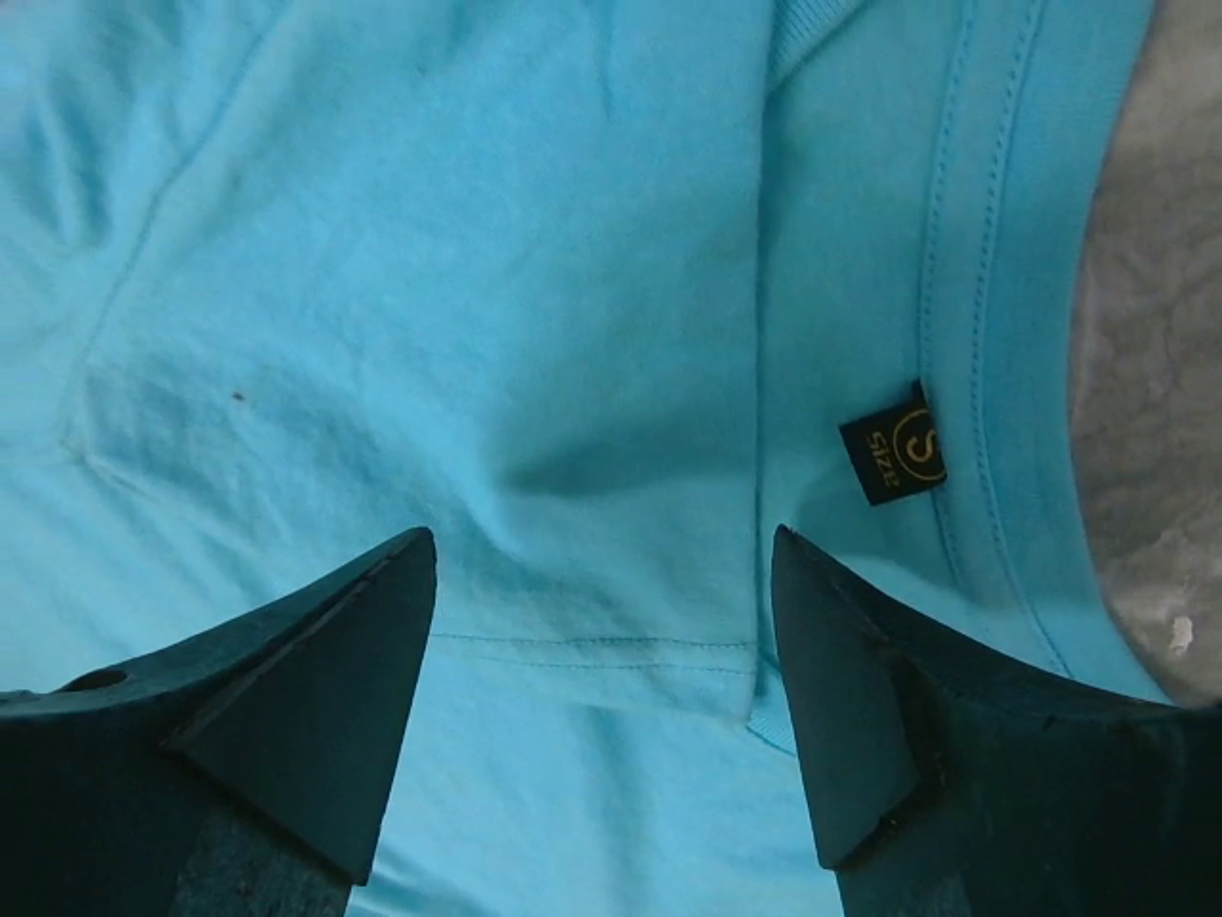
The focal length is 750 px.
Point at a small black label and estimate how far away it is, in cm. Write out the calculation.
Position in the image: (892, 446)
Edge pixels: (881, 409), (912, 493)
Span in pixels = √((912 − 881)² + (493 − 409)²) = 90 px
Actual span ≈ 1.7 cm
Distance from the camera = focal length × actual span ÷ span in pixels = 750 × 1.7 ÷ 90 = 14.2 cm
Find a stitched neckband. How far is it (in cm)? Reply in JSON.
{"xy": [1003, 287], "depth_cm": 12.1}
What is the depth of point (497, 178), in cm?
13.8
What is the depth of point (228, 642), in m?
0.09
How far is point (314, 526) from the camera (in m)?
0.19
